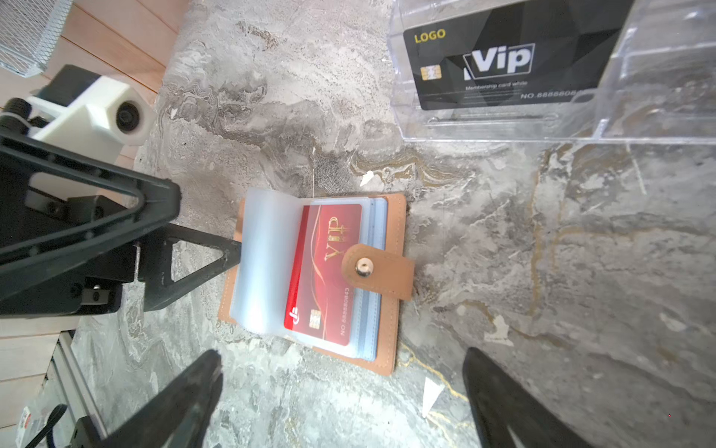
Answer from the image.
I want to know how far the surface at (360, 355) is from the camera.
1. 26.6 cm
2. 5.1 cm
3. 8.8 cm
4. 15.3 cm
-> 4.
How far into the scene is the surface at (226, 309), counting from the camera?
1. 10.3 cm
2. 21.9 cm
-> 2.
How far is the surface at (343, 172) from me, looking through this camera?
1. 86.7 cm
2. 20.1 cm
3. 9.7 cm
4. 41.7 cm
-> 2.
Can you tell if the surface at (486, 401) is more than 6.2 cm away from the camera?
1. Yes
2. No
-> 1.
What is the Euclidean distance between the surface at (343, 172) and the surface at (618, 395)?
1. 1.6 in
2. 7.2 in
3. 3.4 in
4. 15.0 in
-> 2.
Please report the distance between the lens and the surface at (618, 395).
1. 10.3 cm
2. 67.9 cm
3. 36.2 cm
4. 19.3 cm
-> 1.
